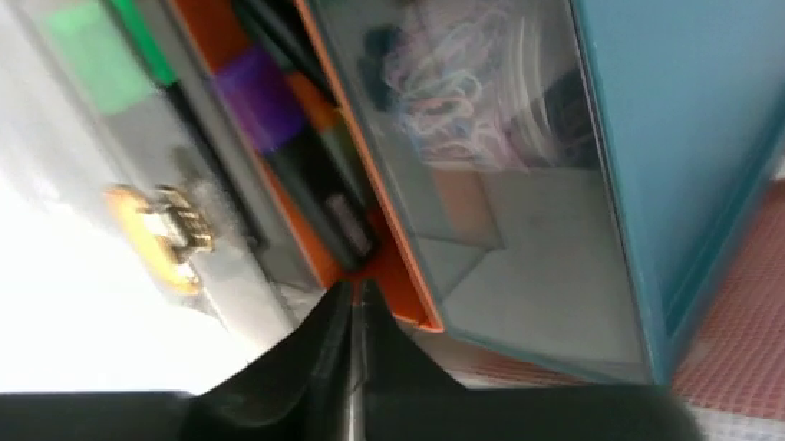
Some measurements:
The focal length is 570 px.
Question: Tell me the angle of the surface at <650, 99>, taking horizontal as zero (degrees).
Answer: 1°

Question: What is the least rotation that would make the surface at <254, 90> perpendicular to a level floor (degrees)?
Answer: 76°

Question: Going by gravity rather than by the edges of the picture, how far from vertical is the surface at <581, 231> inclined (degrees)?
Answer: 1°

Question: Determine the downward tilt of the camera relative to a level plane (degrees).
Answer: 44°

